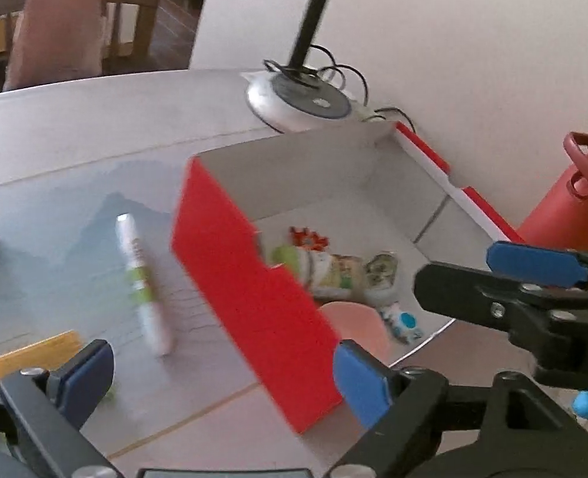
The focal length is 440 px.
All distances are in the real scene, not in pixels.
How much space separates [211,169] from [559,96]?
0.52 m

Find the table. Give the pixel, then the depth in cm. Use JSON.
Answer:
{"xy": [6, 144], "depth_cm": 39.3}

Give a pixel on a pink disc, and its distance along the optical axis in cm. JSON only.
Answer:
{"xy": [356, 321], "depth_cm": 36.4}

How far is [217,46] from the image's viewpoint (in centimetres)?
105.2

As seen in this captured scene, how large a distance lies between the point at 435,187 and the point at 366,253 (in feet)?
0.34

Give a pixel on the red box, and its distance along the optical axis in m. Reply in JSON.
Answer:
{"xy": [259, 297], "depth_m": 0.297}

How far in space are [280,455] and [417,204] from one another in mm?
313

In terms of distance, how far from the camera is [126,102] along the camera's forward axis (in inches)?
20.04

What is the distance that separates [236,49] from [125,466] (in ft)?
3.22

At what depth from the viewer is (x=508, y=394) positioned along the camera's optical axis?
0.09 metres

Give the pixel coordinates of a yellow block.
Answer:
[32,360]

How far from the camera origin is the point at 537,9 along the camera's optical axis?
19.86 inches

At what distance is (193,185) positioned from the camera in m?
0.32

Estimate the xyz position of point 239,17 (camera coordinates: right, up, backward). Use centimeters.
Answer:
(-11.5, 53.2, -96.1)

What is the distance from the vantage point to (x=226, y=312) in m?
0.34

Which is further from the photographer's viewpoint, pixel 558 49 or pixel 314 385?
pixel 558 49

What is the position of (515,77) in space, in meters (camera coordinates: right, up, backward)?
(0.341, 0.237, -0.572)

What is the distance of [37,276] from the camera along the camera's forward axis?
12.29 inches

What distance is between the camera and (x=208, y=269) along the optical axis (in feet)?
1.12

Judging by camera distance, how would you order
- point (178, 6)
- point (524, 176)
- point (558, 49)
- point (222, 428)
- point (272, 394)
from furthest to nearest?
point (178, 6) > point (524, 176) > point (558, 49) > point (272, 394) > point (222, 428)

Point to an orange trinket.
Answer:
(309, 238)

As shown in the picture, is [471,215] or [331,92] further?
[331,92]

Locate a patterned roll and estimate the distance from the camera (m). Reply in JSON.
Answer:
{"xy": [326, 269], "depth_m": 0.368}
